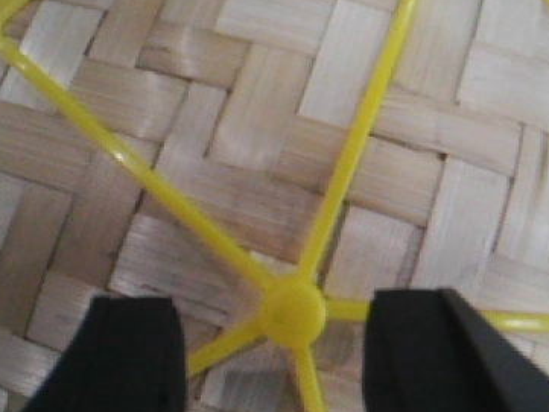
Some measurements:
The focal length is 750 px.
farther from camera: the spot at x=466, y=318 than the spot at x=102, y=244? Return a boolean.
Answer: false
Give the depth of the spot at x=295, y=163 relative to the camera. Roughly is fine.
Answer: 7 inches
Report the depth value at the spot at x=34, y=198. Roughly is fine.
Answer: 7 inches
